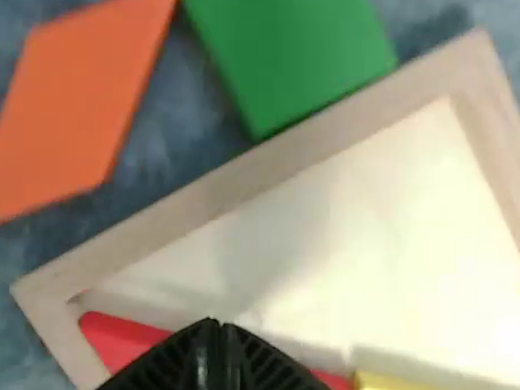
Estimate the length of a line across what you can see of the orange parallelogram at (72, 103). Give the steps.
Physical size ≈ 2.6 cm
Edge pixels: (11, 80), (130, 125)
Apparent size = √((130 - 11)² + (125 - 80)²) = 127 px
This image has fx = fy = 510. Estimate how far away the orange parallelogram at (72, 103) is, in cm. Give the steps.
Depth = focal length · physical size / apparent size = 510 · 2.6 / 127 = 10.4 cm
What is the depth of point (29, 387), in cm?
13.3
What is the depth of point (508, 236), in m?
0.124
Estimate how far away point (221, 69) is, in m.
0.109
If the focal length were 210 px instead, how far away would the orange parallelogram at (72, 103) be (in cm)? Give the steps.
Depth = focal length · physical size / apparent size = 210 · 2.6 / 127 = 4.3 cm
